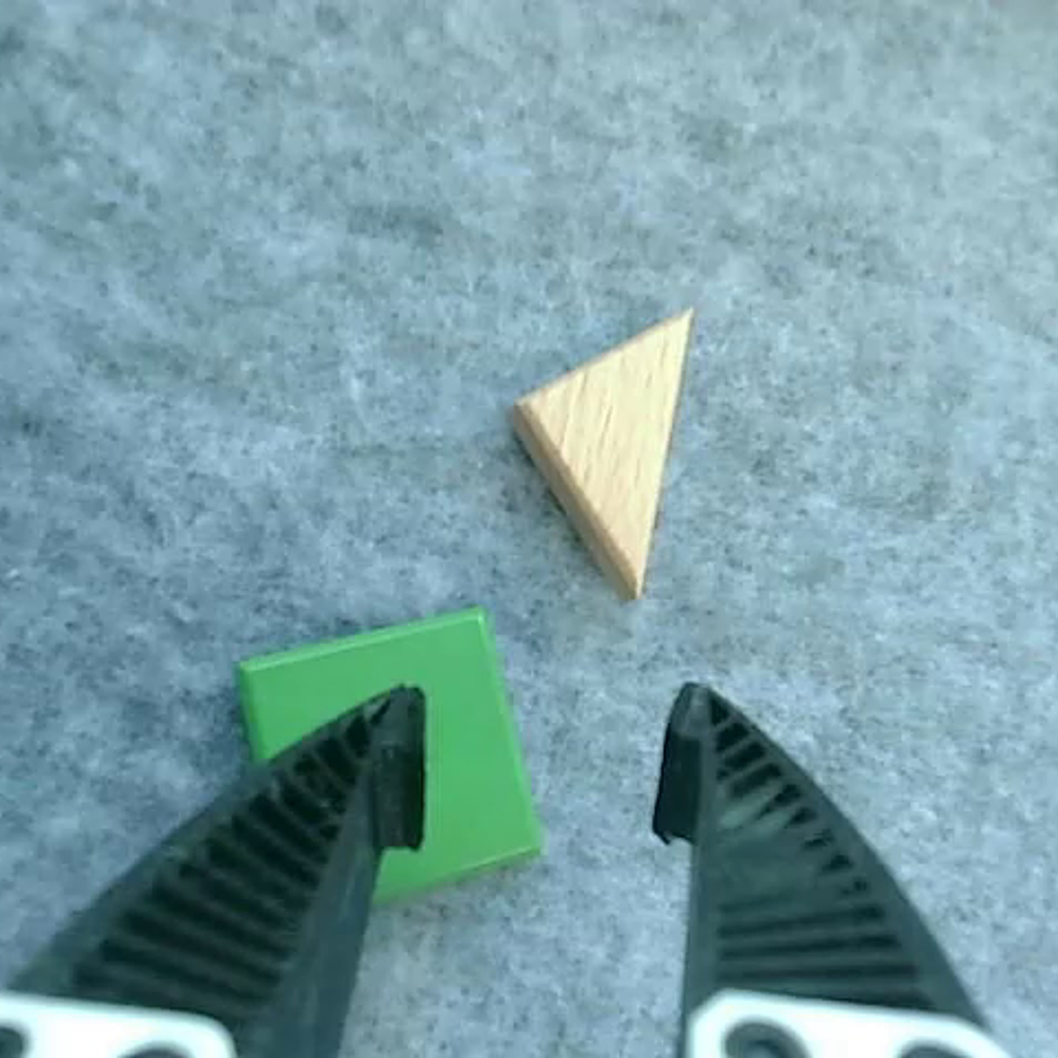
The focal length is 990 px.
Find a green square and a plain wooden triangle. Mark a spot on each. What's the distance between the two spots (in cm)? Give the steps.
Green square: pixel (470, 763), depth ≈ 13.7 cm
Plain wooden triangle: pixel (616, 441), depth ≈ 15.0 cm
Gap across the image ≈ 5.0 cm
Depth gap = 15.0 - 13.7 = 1.3 cm
Total distance = sqrt(gap across the image^2 + depth gap^2) = sqrt(5.0^2 + 1.3^2) = 5.2 cm
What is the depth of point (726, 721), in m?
0.113
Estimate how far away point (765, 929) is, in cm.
8.5
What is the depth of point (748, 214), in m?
0.175
